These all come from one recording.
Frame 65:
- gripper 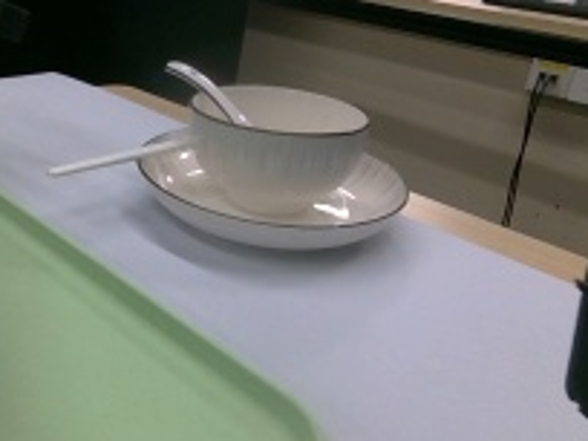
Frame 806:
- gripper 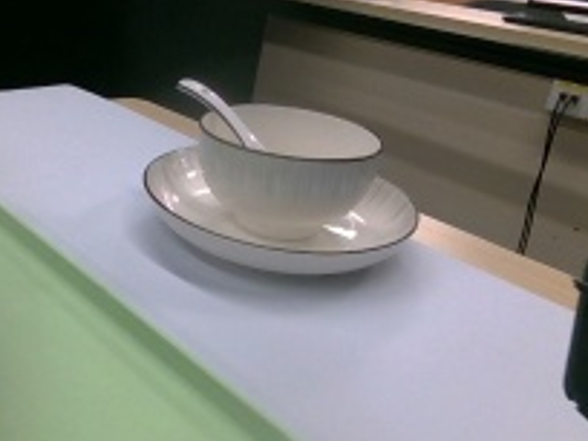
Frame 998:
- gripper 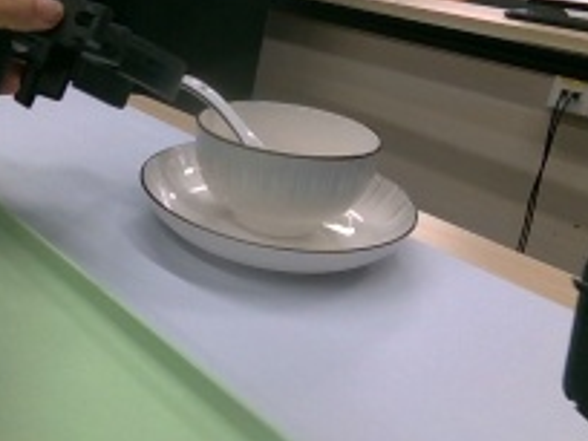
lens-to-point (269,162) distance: 344mm.
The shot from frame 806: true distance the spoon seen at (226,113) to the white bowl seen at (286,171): 81mm.
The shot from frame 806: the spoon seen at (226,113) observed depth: 405mm.
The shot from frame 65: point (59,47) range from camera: 982mm.
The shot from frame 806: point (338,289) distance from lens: 370mm.
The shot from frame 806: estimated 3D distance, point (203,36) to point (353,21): 571mm.
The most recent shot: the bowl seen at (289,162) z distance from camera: 342mm.
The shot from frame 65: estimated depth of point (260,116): 443mm.
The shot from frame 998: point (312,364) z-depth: 297mm.
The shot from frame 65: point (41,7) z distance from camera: 919mm.
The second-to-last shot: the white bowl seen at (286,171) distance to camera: 349mm.
